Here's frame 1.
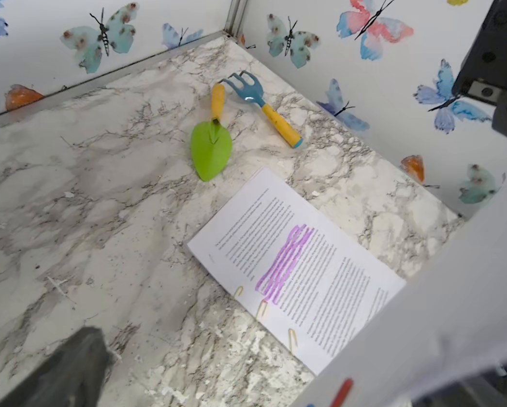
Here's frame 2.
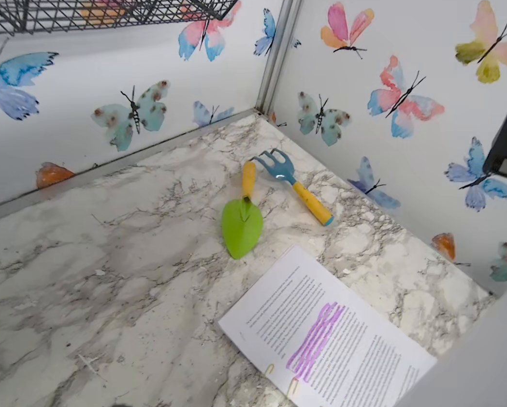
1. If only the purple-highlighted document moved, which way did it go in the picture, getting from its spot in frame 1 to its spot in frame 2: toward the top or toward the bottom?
toward the bottom
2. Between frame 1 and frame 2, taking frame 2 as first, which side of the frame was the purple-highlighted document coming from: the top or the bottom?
the bottom
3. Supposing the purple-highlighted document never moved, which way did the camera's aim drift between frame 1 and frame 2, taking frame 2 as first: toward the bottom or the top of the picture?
the bottom
